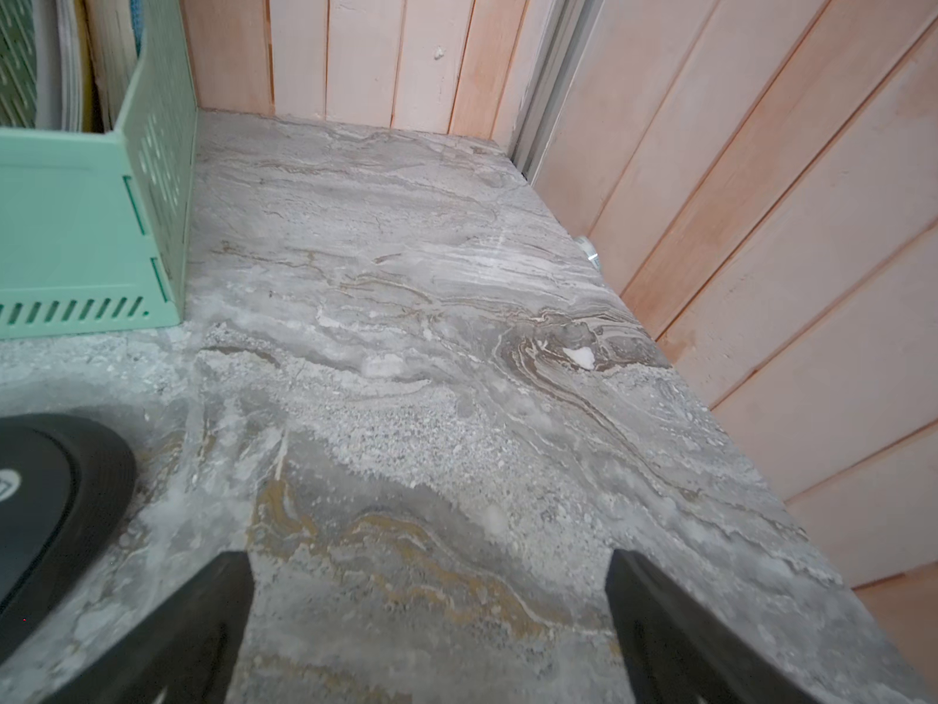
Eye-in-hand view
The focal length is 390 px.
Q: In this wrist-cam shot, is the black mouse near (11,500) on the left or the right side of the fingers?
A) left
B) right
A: A
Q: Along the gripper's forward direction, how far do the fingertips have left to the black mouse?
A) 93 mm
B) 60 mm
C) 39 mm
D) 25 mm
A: D
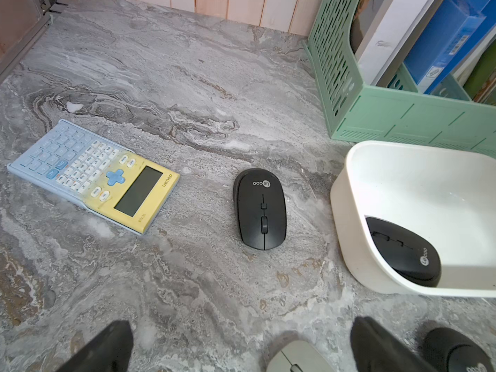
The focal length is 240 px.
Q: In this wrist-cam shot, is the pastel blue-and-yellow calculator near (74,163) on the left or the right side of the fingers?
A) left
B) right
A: A
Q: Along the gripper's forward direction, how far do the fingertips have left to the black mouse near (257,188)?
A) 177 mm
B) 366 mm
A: A
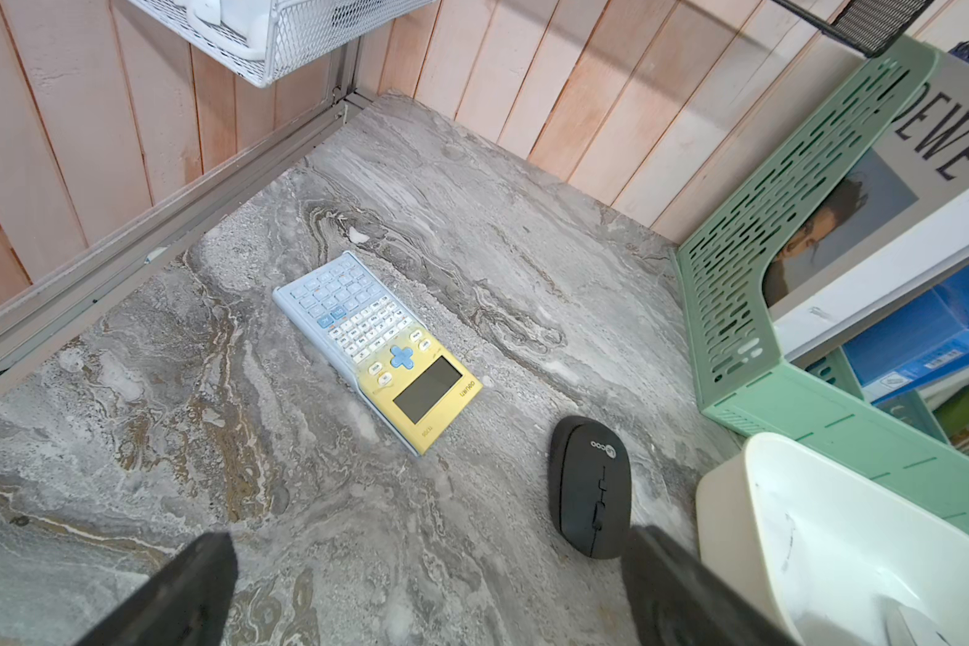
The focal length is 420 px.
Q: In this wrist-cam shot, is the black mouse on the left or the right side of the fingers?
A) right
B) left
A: A
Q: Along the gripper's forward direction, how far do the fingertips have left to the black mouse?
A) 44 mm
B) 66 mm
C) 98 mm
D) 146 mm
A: D
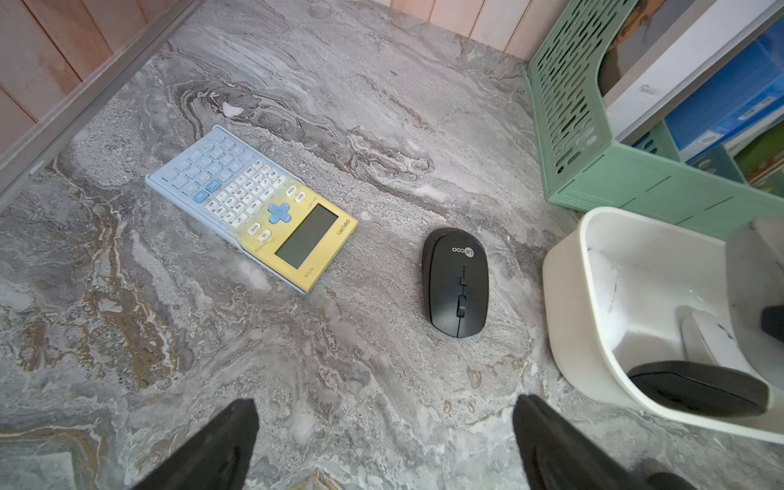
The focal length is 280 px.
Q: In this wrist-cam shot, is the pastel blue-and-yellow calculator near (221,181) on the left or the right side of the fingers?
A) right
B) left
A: B
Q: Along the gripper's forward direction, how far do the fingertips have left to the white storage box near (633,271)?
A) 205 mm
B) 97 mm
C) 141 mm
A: A
